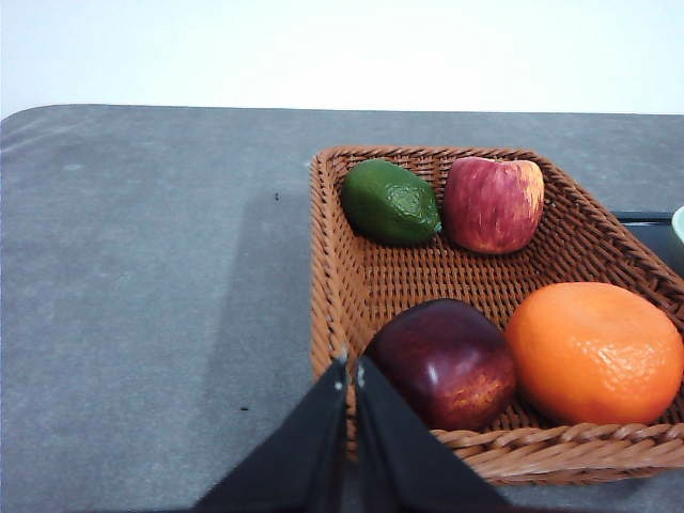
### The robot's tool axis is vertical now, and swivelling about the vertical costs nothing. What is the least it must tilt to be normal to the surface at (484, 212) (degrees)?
Approximately 77 degrees.

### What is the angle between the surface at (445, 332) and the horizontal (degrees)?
Approximately 7 degrees.

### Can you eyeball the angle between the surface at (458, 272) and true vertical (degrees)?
Approximately 89 degrees.

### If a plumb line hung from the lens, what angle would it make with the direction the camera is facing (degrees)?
Approximately 57 degrees.

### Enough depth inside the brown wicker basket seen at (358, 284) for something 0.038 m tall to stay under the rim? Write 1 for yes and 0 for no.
1

